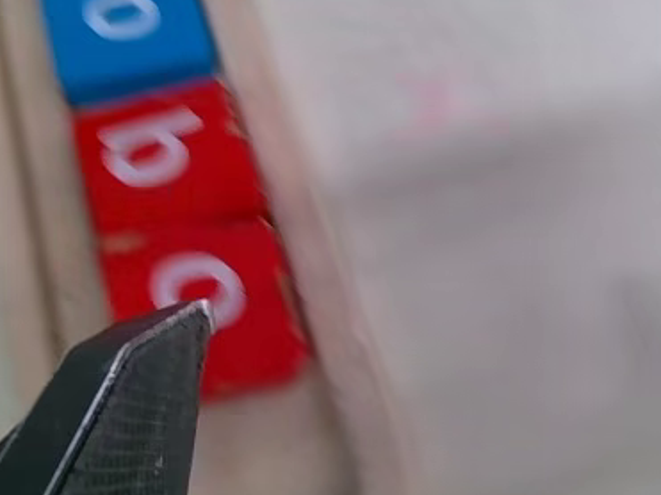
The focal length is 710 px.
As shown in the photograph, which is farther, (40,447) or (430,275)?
(430,275)

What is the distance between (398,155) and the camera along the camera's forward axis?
0.474 feet

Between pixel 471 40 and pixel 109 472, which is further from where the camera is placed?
pixel 471 40

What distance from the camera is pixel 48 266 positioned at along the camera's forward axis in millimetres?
130

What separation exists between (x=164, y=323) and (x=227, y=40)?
8.6 cm

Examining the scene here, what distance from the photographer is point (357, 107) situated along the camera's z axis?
0.489 ft

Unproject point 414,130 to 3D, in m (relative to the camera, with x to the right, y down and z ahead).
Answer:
(0.018, -0.024, 0.147)

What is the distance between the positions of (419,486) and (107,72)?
0.099 metres

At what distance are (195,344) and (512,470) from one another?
0.059 meters

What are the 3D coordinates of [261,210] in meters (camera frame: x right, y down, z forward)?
(-0.012, -0.007, 0.131)

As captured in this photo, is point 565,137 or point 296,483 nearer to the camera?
point 296,483

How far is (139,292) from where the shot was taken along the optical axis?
0.122m

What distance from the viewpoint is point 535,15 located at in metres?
0.160

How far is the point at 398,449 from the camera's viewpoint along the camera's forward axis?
0.117 meters

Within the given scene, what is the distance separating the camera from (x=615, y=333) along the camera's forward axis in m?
0.125

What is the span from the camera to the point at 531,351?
125 mm

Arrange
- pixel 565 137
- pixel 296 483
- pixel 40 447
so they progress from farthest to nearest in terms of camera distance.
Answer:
pixel 565 137 → pixel 296 483 → pixel 40 447

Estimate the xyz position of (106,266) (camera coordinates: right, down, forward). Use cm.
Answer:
(-3.8, 0.3, 12.5)

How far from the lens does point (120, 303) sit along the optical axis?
0.121 m

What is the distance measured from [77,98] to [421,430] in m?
0.092

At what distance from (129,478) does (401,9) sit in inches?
4.83

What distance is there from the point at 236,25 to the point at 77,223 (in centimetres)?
5.5

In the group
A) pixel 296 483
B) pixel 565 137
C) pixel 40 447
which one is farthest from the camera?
pixel 565 137
